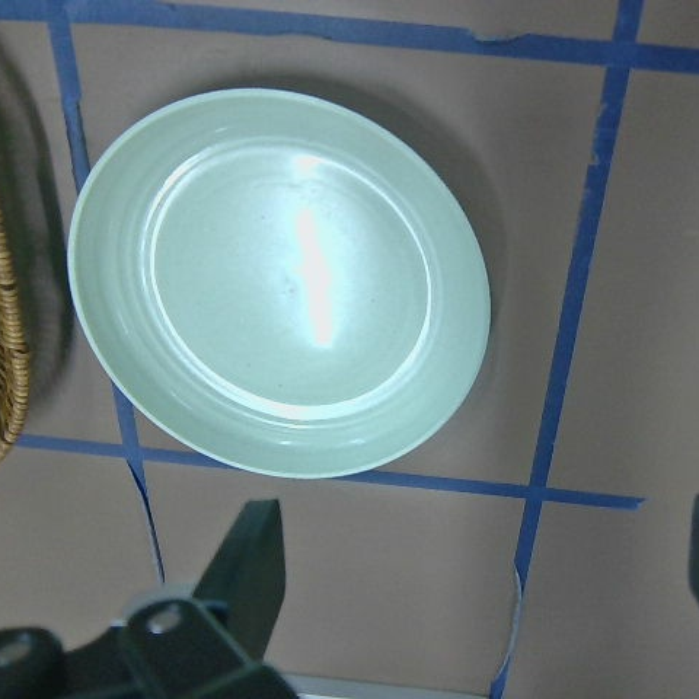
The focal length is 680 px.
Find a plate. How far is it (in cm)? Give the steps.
Location: (281, 291)
Edge pixels: (128, 131), (430, 434)
Span in pixels = sqrt((430 - 128)^2 + (434 - 131)^2) = 428 px
Real span ≈ 19.2 cm
Distance from the camera = focal length * real span / span in pixels = 680 * 19.2 / 428 = 30.5 cm
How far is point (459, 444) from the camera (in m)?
0.379
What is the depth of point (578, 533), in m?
0.405
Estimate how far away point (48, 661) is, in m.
0.091
